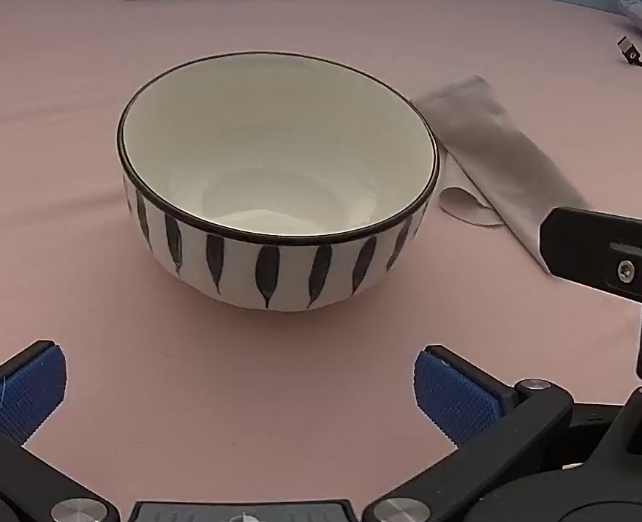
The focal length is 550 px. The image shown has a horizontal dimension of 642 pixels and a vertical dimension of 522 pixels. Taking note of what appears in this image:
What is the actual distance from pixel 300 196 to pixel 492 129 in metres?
0.104

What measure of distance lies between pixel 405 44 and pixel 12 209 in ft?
0.928

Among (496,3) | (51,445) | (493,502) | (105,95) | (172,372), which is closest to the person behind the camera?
(493,502)

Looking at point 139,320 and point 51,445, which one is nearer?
point 51,445

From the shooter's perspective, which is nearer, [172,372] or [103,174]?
[172,372]

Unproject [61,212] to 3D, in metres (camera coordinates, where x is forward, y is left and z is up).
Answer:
(0.213, 0.110, 0.020)

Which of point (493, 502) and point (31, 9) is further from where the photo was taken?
point (31, 9)

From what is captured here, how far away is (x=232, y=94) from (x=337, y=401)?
127 mm

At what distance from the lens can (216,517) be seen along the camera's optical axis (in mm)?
64

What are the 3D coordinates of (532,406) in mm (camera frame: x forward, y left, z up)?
(91, -39, -26)

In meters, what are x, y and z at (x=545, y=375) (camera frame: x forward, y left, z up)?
(0.193, -0.086, -0.044)

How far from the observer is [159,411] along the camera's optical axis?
163 mm

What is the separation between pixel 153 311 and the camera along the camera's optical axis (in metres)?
0.188

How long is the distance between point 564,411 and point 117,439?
0.419 feet

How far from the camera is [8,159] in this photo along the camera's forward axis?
231 millimetres

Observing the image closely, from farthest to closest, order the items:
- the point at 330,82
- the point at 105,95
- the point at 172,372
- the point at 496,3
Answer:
the point at 496,3
the point at 105,95
the point at 330,82
the point at 172,372

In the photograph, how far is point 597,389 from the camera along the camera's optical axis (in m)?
0.192

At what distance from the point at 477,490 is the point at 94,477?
4.78 inches

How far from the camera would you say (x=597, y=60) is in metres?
0.414

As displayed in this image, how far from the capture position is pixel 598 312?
21.8 cm

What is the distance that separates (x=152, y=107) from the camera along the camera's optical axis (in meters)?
0.190

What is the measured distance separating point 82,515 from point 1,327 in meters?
0.139

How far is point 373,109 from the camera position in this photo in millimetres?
215
